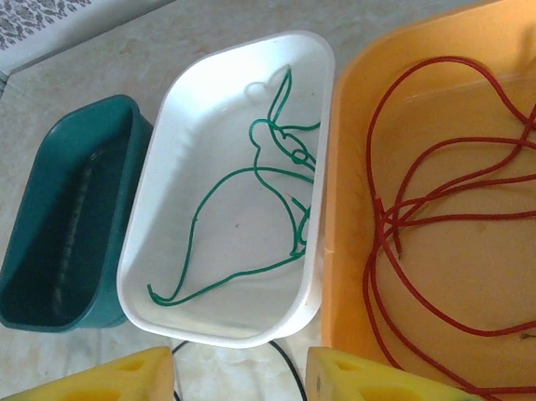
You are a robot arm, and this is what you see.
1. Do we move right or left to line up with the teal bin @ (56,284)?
Hmm, left.
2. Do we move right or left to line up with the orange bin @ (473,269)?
Hmm, right.
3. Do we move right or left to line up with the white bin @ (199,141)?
Hmm, left.
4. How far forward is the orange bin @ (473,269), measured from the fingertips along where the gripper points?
The orange bin @ (473,269) is 12.4 cm ahead.
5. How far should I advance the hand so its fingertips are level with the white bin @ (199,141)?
30.5 cm ahead.
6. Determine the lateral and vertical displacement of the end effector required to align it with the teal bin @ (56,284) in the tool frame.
Move the gripper 21.0 cm left and 17.1 cm down.
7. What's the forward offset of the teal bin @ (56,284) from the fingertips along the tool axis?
The teal bin @ (56,284) is 28.4 cm ahead.
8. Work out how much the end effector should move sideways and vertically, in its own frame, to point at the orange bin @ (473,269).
Go 14.7 cm right and 5.0 cm down.
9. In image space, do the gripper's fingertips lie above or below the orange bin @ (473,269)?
In the picture, the gripper's fingertips are below the orange bin @ (473,269).
